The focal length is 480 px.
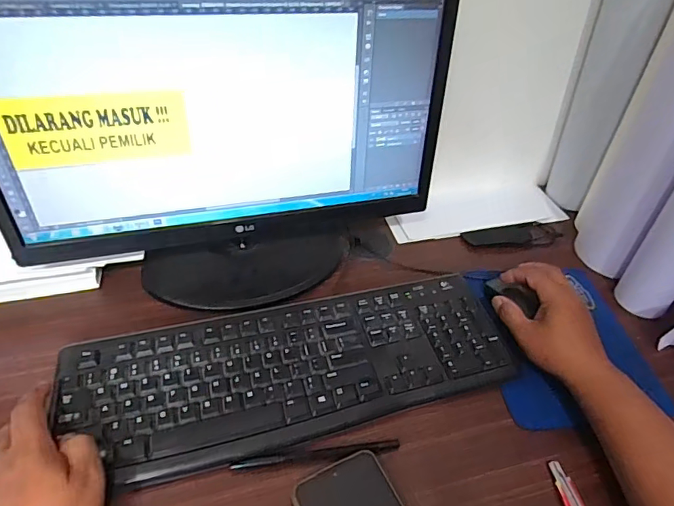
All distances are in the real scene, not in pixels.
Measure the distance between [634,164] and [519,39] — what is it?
0.219 metres

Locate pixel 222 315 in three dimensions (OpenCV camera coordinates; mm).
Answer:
(-124, 67, 532)

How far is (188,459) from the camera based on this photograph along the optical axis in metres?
0.422

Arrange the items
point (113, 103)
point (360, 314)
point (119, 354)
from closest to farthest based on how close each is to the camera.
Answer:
point (113, 103)
point (119, 354)
point (360, 314)

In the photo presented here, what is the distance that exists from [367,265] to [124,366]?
0.952 ft

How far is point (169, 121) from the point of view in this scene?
44.4 centimetres

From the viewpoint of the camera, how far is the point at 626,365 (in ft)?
1.744

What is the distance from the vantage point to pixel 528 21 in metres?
0.605

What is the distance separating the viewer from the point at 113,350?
0.487m

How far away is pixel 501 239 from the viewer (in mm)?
666

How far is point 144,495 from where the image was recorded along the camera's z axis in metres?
0.401

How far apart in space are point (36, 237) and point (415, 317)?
392 mm

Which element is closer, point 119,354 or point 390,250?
point 119,354

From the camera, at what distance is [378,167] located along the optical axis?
21.04 inches

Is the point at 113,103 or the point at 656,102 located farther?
the point at 656,102

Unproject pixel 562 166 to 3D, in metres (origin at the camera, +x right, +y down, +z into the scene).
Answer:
(0.349, -0.134, 0.724)

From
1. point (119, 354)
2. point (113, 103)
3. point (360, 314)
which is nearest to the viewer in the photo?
point (113, 103)

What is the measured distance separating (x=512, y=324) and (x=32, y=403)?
17.33 inches

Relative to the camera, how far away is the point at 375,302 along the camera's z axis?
548 millimetres

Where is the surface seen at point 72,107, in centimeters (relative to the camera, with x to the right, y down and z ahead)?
(-22.4, -12.4, 41.9)

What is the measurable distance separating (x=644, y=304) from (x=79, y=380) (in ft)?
2.083

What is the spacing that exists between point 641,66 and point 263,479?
63.0 centimetres

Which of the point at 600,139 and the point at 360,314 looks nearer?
the point at 360,314
